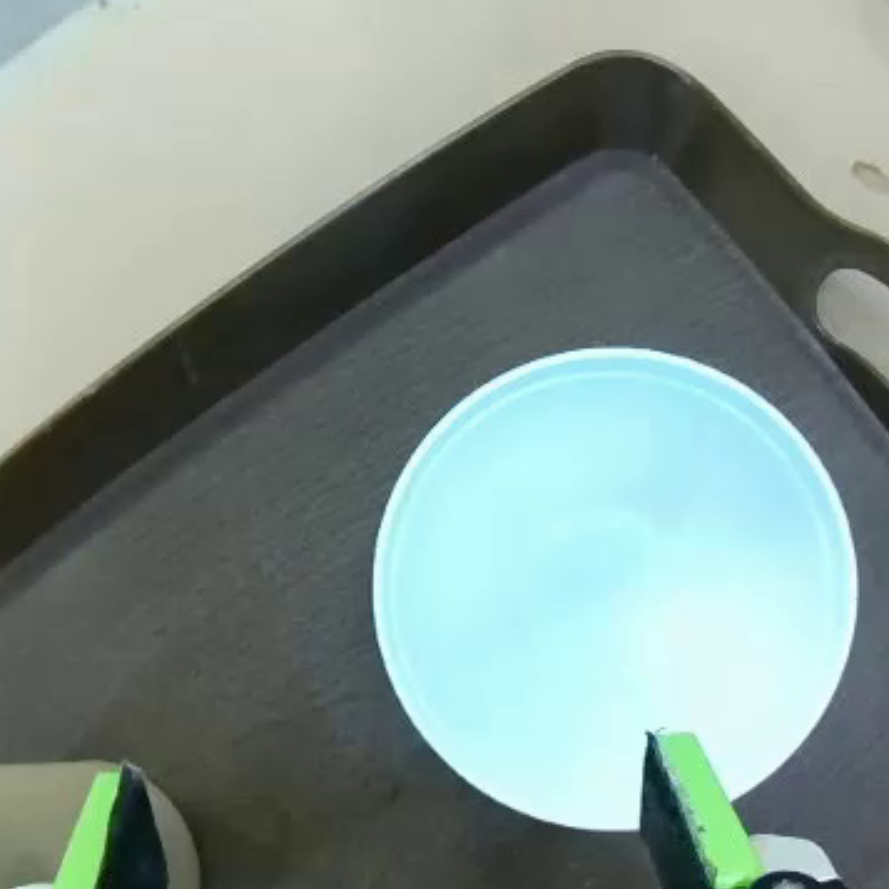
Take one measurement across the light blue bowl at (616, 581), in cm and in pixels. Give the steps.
Physical size: about 11.4 cm
Edges: (385, 658), (845, 511)
Apparent size = sqrt((845 - 385)^2 + (658 - 511)^2) = 483 px
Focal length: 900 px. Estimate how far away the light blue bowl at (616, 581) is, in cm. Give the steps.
Depth = focal length * physical size / apparent size = 900 * 11.4 / 483 = 21.2 cm
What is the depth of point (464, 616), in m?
0.206
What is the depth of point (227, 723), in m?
0.256
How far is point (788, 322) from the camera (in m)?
0.271
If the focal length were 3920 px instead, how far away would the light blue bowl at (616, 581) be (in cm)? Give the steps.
Depth = focal length * physical size / apparent size = 3920 * 11.4 / 483 = 92.5 cm
